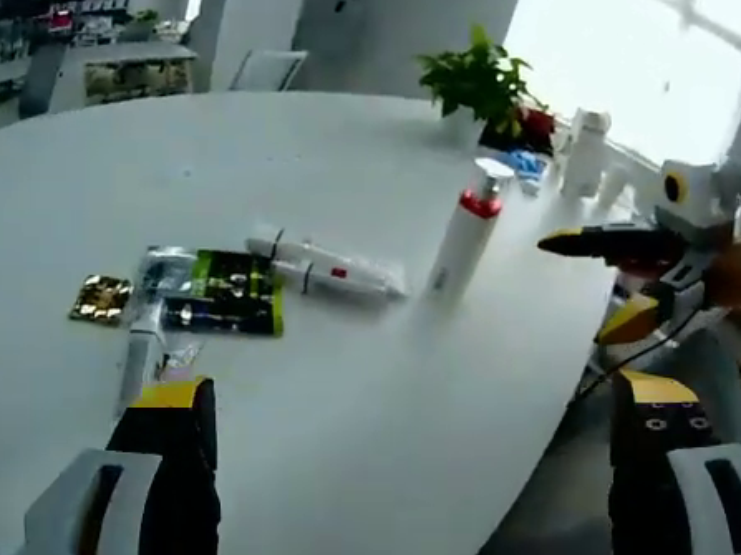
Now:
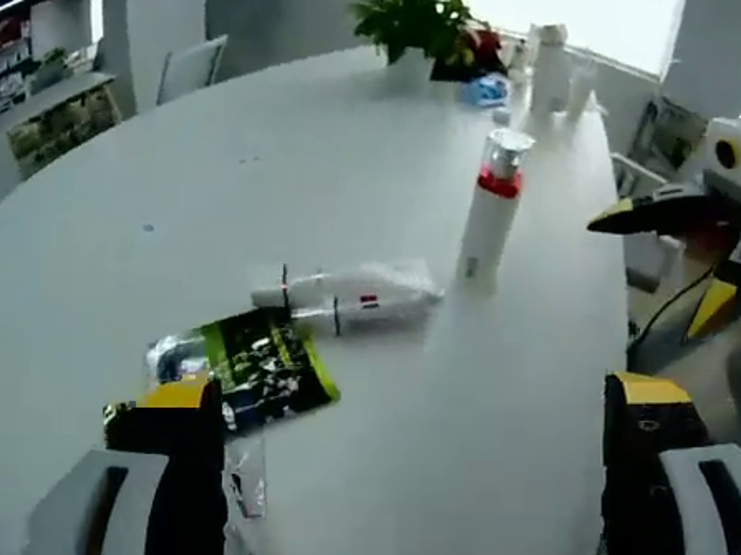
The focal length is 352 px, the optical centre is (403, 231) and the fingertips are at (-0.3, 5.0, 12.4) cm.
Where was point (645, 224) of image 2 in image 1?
[594, 250]
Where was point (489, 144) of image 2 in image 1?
[478, 172]
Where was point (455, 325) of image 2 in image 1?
[409, 321]
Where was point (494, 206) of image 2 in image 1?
[470, 225]
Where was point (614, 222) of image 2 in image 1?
[562, 243]
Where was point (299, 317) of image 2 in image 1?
[276, 265]
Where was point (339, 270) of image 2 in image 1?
[325, 248]
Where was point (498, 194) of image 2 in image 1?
[474, 213]
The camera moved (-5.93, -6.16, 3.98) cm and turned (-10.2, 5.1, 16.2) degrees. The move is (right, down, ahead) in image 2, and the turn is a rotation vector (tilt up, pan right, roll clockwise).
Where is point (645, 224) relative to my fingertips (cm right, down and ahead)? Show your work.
Match in image 1: (594, 250)
Lens distortion: too large to triangulate
Estimated depth ≈ 26.1 cm
Right of the camera ≈ 21.7 cm
Down from the camera ≈ -0.6 cm
From the fingertips = (right, down, depth) - fingertips = (21.7, -0.6, 26.1) - (-0.3, 5.0, 12.4) = (22.0, -5.6, 13.7) cm
Between the fingers? no
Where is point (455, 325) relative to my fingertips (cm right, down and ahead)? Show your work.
Match in image 1: (409, 321)
Lens distortion: small
With the camera's turn undone = (409, 321) rotated by (10.2, -5.1, -16.2) degrees = (394, 257)
Parallax in y = 257 - 325 = -68 px
Pixels from centre = 257 - 231 = 26 px
Depth = (focal length * move down - pixels from centre * move ahead) / parallax = (352 * (-6.16) - 26 * 3.98) / (-68) = (-2168.32 - 103.48) / (-68) = -2271.8 / (-68) = 33.4 cm
Right of the camera ≈ 5.1 cm
Down from the camera ≈ 9.2 cm
From the fingertips = (right, down, depth) - fingertips = (5.1, 9.2, 33.4) - (-0.3, 5.0, 12.4) = (5.4, 4.2, 21.0) cm
Between the fingers? no
